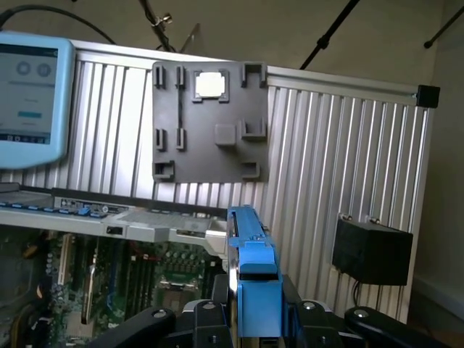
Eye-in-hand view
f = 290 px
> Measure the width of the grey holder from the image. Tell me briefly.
That'd be about 20.1 cm.
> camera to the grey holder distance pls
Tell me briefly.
The grey holder sits about 51.4 cm away.
